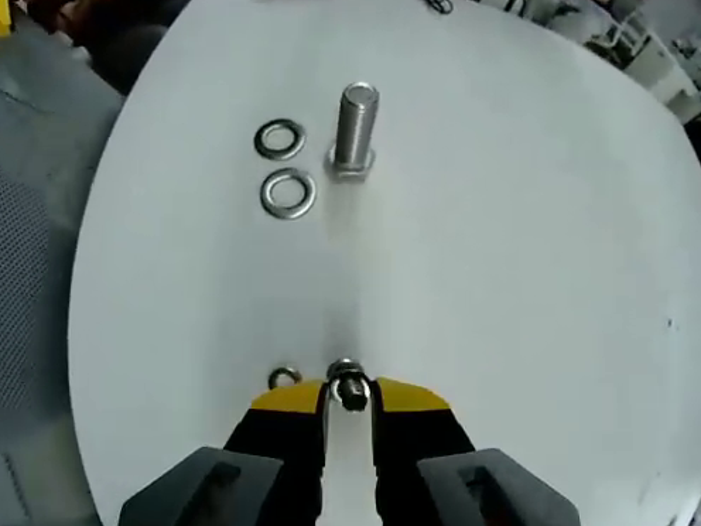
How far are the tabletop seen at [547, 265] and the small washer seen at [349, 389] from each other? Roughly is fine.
17 cm
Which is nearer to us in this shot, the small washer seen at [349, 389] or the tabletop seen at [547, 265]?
the small washer
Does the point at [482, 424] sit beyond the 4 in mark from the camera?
yes
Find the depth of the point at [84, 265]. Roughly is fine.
16 cm
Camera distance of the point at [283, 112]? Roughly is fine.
20 cm
